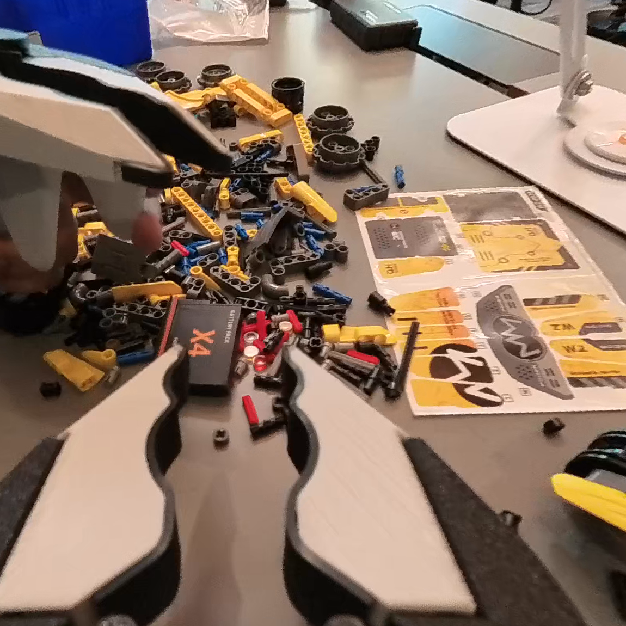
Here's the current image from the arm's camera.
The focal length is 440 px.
Estimate, in the real 3D scene, the distance from the surface at (445,362) to the surface at (53,289). Reply in plain English.
Answer: As the crow flies, the surface at (445,362) to the surface at (53,289) is 20.9 centimetres.
Estimate, in the real 3D scene, the distance from the surface at (118,443) to the surface at (324,230). Reply in plain English.
Answer: As the crow flies, the surface at (118,443) to the surface at (324,230) is 23.9 centimetres.
Estimate, in the real 3D scene, the distance from the surface at (453,24) to the surface at (190,319). Reply in plain English.
Answer: As the crow flies, the surface at (453,24) to the surface at (190,319) is 57.2 centimetres.
How far from the camera would you say the surface at (445,362) is? Reply in plain English.
Answer: The distance from the camera to the surface at (445,362) is 23.4 centimetres.
The surface at (324,230) or the surface at (453,24), which one's closer? Reply in plain English.
Answer: Comparing the surface at (453,24) with the surface at (324,230), the nearer to the camera is the surface at (324,230).
